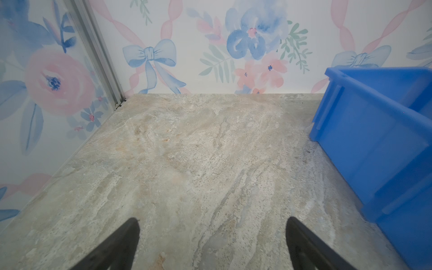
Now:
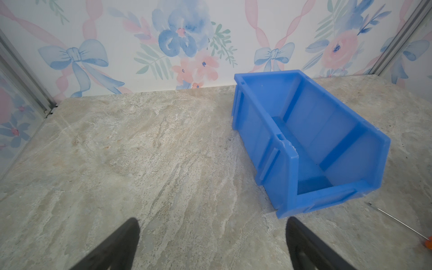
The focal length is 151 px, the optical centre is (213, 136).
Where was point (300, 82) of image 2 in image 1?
[430, 82]
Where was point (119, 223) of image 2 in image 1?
[174, 228]
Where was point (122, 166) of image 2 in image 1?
[180, 161]
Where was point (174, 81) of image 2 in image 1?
[234, 85]
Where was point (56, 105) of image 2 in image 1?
[125, 100]
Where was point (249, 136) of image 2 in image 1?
[348, 147]
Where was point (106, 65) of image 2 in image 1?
[174, 64]
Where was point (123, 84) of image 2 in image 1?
[185, 84]
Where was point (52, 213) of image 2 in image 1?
[108, 198]
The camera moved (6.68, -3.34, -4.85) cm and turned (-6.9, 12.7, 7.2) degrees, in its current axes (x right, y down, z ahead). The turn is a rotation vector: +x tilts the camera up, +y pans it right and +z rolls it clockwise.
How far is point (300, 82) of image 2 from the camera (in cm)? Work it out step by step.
Match in image 1: (430, 82)
Lens distortion: small
Corrected for the turn = (430, 82) rotated by (6.9, -12.7, -7.2) degrees = (352, 55)
Parallax in x = 352 − 300 = 52 px
Pixels from centre = 352 − 213 = 139 px
Depth = (focal length × move right − pixels from centre × move ahead) ÷ parallax = (151 × 6.68 − 139 × (-4.85)) ÷ 52 = (1008.68 − (-674.15)) ÷ 52 = 1682.83 ÷ 52 = 32.4 cm
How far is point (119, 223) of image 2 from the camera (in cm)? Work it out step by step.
Match in image 1: (174, 228)
Lens distortion: small, but non-square pixels can throw off triangulation
Estimated depth ≈ 22.8 cm
